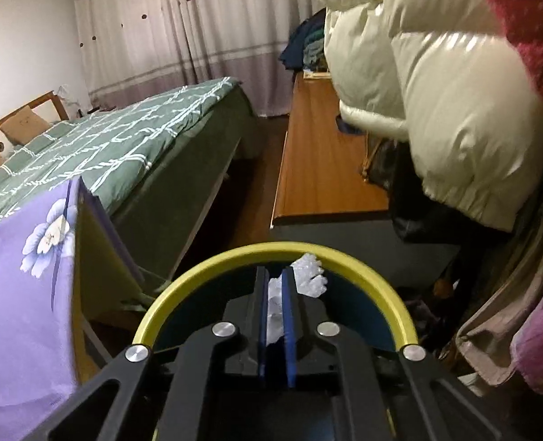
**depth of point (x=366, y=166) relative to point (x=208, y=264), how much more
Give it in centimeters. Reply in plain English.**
Depth difference is 27.1 cm.

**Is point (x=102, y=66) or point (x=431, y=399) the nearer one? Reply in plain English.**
Pretty sure it's point (x=431, y=399).

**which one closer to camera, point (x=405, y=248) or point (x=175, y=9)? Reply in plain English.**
Pretty sure it's point (x=405, y=248).

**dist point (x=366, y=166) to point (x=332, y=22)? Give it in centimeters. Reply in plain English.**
34.8 cm or so.

